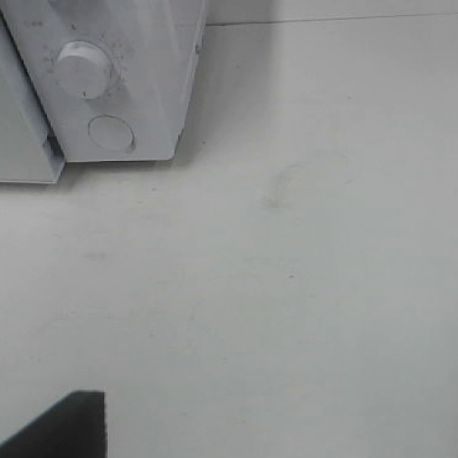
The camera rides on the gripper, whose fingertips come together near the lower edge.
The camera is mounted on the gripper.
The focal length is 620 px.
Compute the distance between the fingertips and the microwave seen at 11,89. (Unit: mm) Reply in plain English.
I'd put it at 436 millimeters.
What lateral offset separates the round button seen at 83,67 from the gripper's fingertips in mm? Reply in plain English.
From here, 133 millimeters left.
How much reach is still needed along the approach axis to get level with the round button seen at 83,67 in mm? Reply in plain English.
Close to 357 millimeters.
